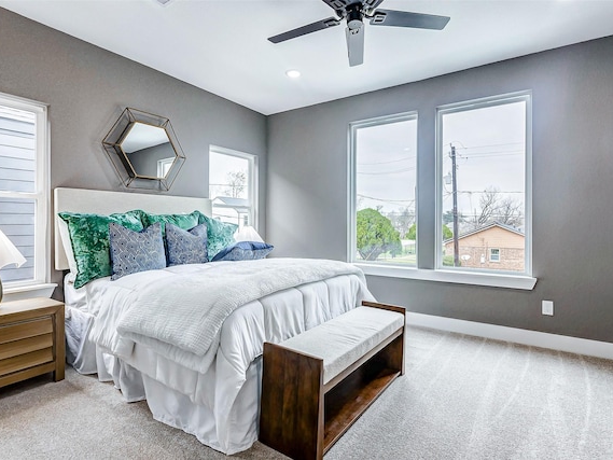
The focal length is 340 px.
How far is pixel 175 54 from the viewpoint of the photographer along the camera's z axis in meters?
3.22

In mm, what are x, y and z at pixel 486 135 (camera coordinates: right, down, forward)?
(1875, -987, 3456)

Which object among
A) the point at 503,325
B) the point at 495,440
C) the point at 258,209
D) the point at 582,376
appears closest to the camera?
the point at 495,440

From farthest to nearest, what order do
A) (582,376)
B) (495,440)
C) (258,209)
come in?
(258,209), (582,376), (495,440)

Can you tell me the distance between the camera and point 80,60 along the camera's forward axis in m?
2.97

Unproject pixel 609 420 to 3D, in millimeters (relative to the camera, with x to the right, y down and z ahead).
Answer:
(1745, 1099, 1900)

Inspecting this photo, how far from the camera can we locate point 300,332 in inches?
81.2

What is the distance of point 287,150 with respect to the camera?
4811 millimetres

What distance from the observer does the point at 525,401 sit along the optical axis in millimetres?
2117

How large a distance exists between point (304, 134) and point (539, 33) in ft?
8.99

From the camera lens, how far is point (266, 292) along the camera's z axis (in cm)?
190

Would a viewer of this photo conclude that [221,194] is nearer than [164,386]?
No

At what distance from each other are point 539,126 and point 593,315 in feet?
5.74

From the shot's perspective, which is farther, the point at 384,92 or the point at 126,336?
the point at 384,92

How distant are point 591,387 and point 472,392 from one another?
0.86 meters

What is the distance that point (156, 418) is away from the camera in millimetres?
1910

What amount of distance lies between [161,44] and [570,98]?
3703 millimetres

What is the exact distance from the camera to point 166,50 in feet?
10.3

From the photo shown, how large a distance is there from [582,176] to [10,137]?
187 inches

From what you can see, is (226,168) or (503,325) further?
(226,168)

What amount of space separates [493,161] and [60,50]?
4.10m

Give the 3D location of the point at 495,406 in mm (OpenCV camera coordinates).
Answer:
(1171, 1096, 2059)

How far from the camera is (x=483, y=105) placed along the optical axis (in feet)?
11.3
